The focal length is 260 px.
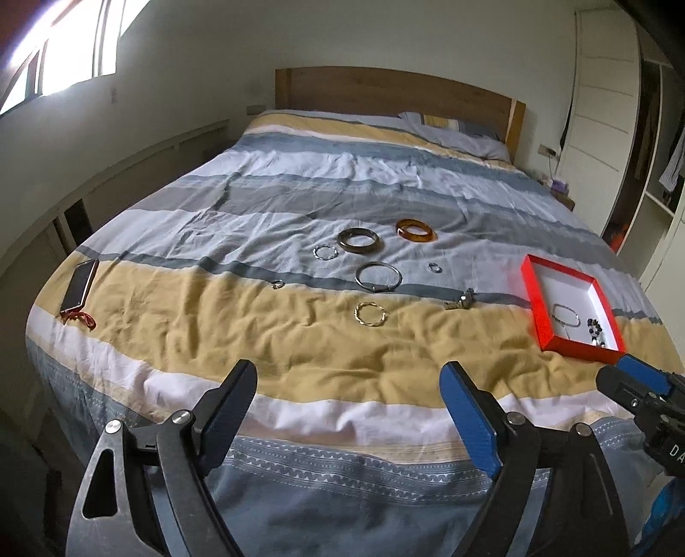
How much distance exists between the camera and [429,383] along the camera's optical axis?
0.262 metres

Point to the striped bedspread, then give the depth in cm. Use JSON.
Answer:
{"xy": [266, 342], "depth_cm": 30.0}

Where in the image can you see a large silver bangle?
(379, 276)

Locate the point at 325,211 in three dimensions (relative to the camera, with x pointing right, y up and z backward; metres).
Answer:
(-0.050, 0.173, -0.553)

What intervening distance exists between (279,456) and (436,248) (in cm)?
42.5

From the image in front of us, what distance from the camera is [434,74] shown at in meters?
1.310

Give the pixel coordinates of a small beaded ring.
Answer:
(325, 253)

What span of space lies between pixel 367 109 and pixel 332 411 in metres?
1.922

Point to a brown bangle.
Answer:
(358,239)

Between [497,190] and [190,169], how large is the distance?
1848mm

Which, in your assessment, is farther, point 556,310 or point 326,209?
point 326,209

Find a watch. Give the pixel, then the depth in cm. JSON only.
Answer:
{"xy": [463, 300], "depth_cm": 36.8}

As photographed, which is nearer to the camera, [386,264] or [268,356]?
[268,356]

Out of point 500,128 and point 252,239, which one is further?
point 500,128

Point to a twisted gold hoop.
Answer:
[370,315]

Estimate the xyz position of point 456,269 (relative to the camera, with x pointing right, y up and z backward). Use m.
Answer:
(0.188, 0.038, -0.431)

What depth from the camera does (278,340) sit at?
0.302 m

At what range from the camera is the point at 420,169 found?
90.8 centimetres

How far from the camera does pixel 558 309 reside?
1.228ft

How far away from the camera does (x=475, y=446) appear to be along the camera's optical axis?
0.067 meters

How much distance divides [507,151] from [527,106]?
1.884 ft

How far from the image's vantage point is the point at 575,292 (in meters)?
0.410

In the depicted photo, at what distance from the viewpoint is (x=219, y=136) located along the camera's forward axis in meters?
1.675
